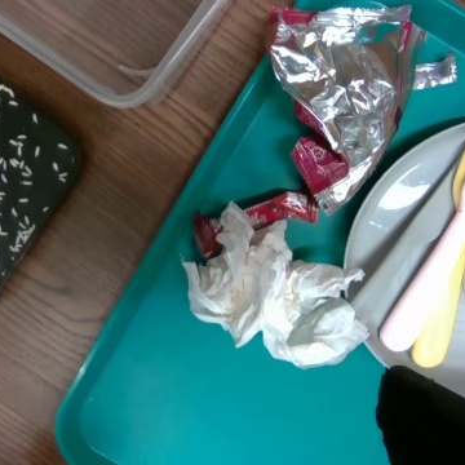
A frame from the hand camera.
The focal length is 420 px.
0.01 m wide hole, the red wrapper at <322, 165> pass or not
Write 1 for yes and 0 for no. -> 0
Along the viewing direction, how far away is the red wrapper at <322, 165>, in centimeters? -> 24.7 cm
